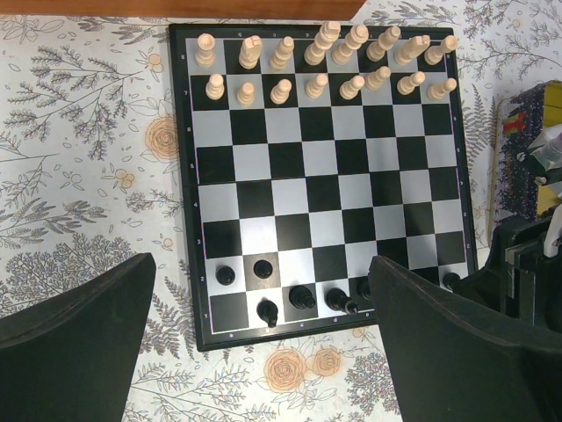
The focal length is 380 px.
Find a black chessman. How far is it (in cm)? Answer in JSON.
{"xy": [340, 302], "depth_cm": 32.5}
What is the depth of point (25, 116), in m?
0.313
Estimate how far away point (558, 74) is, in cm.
42.3
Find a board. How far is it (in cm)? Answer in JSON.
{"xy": [325, 179], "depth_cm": 34.6}
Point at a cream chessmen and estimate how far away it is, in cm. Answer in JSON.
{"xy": [356, 39], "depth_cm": 31.0}
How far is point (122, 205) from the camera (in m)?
0.326
